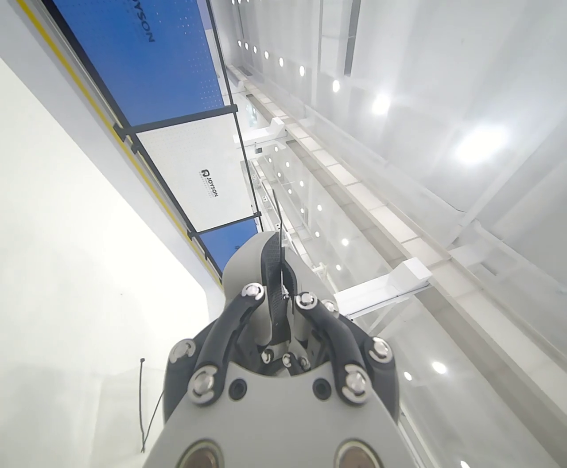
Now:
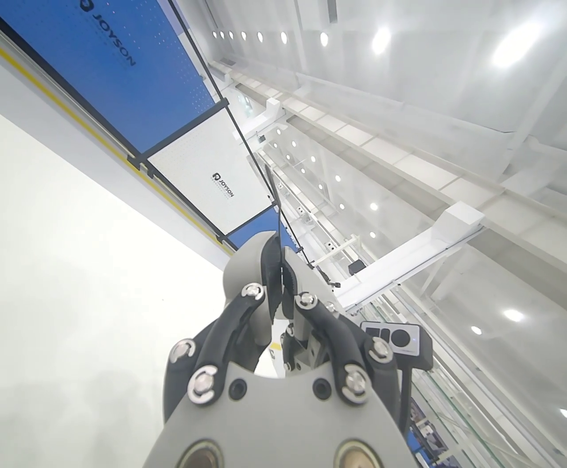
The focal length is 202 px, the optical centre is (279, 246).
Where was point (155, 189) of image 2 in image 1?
[135, 166]
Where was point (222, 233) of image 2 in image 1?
[194, 230]
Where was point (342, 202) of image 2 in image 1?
[318, 230]
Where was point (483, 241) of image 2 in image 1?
[427, 296]
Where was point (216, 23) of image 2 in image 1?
[243, 33]
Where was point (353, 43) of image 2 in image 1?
[360, 96]
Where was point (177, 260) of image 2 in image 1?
[147, 250]
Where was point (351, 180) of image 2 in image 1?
[329, 213]
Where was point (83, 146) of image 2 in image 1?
[71, 100]
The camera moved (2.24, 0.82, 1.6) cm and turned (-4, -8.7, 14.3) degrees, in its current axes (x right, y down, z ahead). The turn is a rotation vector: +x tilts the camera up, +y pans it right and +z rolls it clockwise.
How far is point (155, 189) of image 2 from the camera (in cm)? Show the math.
Same point in image 1: (135, 166)
Lens distortion: small
With the camera's turn undone = (135, 166) rotated by (4, 8.7, -14.3) degrees = (159, 190)
Parallax in x = 159 - 155 = 4 px, too small to triangulate
Depth ~ 212.3 cm
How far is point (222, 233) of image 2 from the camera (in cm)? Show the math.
Same point in image 1: (194, 230)
Lens distortion: small
With the camera's turn undone = (194, 230) rotated by (4, 8.7, -14.3) degrees = (225, 234)
Parallax in x = 225 - 222 = 3 px, too small to triangulate
Depth ~ 306.6 cm
